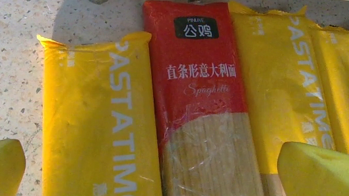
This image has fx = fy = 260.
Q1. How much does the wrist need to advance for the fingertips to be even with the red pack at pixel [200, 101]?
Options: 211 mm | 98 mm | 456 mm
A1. 98 mm

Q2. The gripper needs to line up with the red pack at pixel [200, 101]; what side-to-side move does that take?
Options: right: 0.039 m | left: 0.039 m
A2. right: 0.039 m

